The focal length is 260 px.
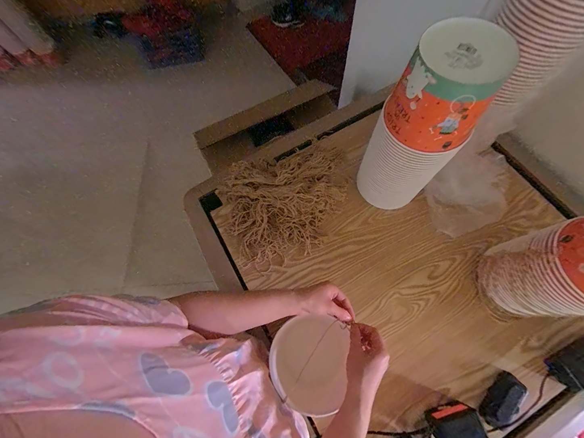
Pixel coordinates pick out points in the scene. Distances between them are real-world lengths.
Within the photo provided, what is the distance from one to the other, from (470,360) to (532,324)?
0.534 ft

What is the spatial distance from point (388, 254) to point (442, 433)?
355mm

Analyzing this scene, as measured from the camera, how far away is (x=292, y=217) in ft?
2.131

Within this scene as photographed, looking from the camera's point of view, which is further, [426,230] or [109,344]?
[426,230]

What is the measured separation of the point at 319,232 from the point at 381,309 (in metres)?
0.234

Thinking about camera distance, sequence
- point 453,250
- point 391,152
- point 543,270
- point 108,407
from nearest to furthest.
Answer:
point 108,407, point 543,270, point 391,152, point 453,250

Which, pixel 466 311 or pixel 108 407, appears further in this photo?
pixel 466 311

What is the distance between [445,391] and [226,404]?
493 millimetres

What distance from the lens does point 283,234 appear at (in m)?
0.651

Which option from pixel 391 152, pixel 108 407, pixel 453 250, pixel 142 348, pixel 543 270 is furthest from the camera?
pixel 453 250

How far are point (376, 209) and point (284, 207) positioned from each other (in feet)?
0.814

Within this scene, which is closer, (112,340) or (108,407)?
(108,407)

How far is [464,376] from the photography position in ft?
1.795

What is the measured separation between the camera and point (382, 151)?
23.08 inches

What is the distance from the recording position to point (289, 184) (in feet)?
2.151

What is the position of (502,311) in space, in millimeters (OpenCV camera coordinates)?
(479, 210, 581)

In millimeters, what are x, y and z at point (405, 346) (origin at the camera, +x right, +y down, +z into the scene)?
(255, 285, 572)

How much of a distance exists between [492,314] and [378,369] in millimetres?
378

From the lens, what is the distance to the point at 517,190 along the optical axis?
683 mm

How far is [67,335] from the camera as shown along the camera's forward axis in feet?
0.673

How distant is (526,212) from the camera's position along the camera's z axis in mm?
666

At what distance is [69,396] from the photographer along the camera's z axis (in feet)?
0.609

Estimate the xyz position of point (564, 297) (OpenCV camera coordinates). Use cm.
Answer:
(46.9, 13.4, 43.9)
